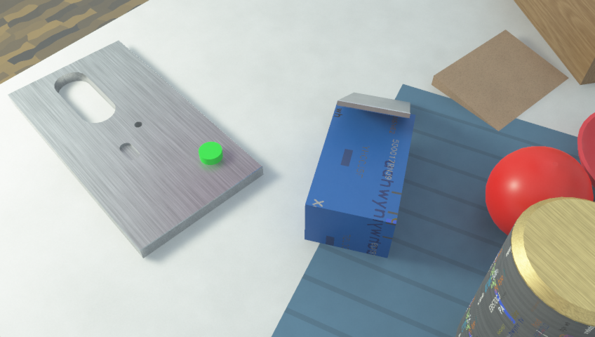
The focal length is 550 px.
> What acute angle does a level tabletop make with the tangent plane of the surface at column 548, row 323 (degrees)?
approx. 90 degrees
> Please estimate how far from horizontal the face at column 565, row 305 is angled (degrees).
approx. 45 degrees
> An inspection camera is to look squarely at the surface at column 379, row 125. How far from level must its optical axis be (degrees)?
approx. 90 degrees
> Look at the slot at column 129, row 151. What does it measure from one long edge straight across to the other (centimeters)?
approx. 1.0 cm
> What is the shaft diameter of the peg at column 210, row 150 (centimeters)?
approx. 1.8 cm
